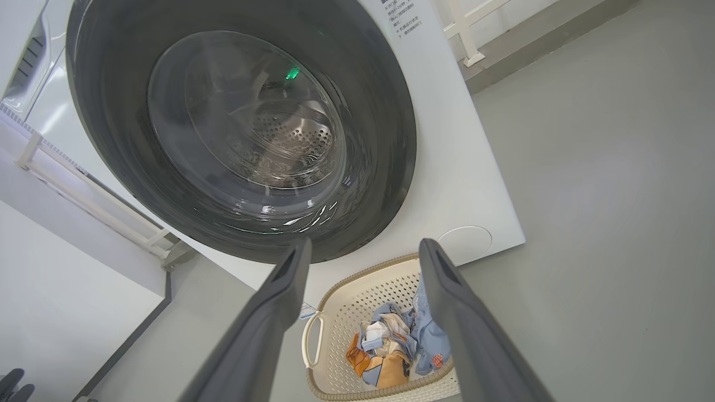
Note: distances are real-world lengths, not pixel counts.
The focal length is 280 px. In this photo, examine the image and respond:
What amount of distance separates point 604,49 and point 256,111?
1034 millimetres

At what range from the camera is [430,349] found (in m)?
0.427

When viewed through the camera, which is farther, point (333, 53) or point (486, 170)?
point (486, 170)

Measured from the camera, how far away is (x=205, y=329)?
1.018 meters

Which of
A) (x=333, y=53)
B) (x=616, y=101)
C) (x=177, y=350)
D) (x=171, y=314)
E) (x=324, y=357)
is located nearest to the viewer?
(x=333, y=53)

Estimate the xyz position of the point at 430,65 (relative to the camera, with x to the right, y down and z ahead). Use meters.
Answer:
(0.089, -0.163, 0.330)

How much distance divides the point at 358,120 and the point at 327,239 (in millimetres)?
223

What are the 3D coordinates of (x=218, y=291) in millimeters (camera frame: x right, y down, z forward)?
(-598, 396, 1186)

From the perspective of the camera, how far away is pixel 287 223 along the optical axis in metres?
0.493

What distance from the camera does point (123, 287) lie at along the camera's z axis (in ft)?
4.833

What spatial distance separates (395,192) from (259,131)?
24.1cm

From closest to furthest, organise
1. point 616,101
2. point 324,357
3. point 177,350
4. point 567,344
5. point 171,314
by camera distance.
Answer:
point 567,344
point 324,357
point 616,101
point 177,350
point 171,314

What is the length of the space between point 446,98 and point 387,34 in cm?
10.7

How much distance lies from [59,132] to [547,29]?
1350 mm

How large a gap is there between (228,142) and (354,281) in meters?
0.354

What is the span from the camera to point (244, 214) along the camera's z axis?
1.635ft

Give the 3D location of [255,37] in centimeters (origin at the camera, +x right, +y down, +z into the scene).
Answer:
(-11.6, -18.7, 31.3)

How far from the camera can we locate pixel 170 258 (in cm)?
168.8

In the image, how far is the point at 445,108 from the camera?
0.362m

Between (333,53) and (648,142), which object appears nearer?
(333,53)

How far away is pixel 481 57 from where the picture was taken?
3.488 feet

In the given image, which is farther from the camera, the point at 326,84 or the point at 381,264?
the point at 381,264

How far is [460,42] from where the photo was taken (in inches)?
41.89
